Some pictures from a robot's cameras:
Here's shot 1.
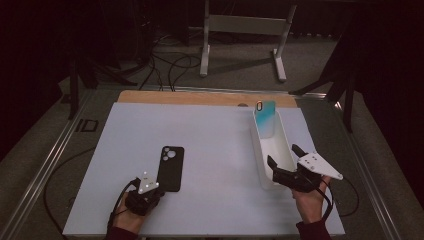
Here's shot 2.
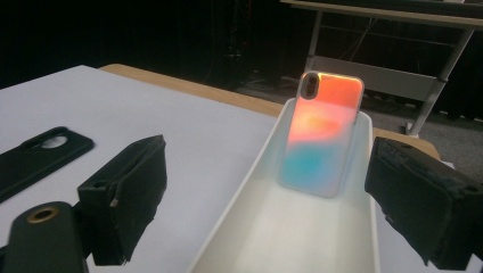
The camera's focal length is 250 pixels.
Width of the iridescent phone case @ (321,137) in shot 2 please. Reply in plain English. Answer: The width across the iridescent phone case @ (321,137) in shot 2 works out to 2.7 inches.
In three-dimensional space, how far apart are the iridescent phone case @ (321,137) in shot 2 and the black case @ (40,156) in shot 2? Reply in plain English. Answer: The Euclidean distance from the iridescent phone case @ (321,137) in shot 2 to the black case @ (40,156) in shot 2 measures 14.1 inches.
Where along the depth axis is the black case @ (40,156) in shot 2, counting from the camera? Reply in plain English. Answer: The image puts the black case @ (40,156) in shot 2 at a depth of 12.6 inches.
